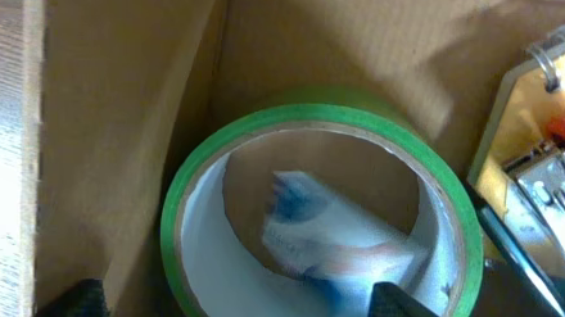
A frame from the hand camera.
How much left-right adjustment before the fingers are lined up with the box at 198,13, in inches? Left by 0.5in
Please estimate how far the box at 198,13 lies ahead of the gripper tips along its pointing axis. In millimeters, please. 57mm
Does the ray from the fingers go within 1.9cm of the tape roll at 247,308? No
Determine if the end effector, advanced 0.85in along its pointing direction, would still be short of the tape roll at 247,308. Yes
